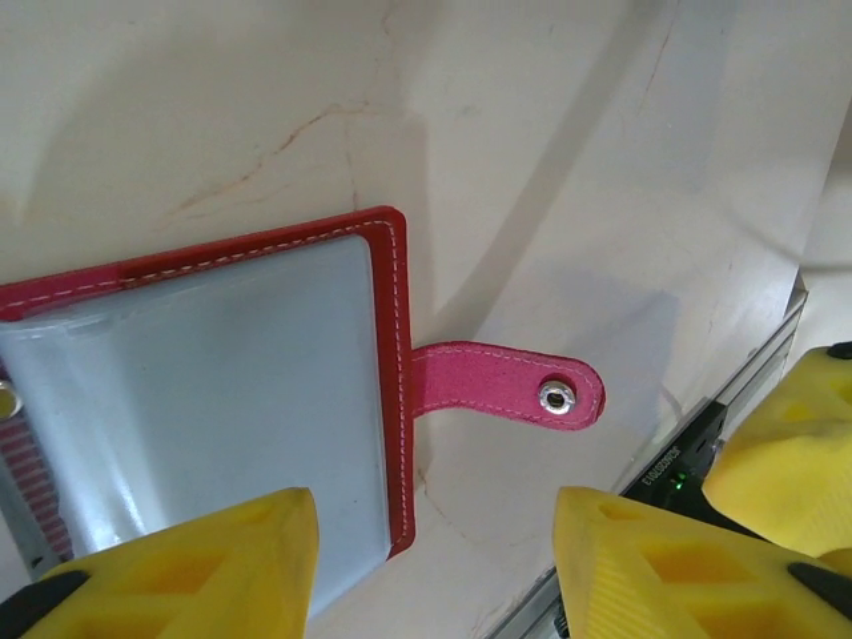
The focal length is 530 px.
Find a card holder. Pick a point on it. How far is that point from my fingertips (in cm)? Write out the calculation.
Where the fingertips would meet: pixel (435, 513), depth ≈ 9.4 cm
Card holder: pixel (196, 380), depth ≈ 9.1 cm
Ahead = object depth − fingertip depth = 9.1 − 9.4 = -0.3 cm
Right of the fingertips ≈ -4.2 cm
Down from the fingertips ≈ -2.4 cm
Straight-line distance = √(ahead² + right² + down²) = √((-0.3)² + (-4.2)² + (-2.4)²) = 4.8 cm
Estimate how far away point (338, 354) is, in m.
0.110
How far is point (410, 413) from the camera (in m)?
0.139
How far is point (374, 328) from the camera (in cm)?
11.5
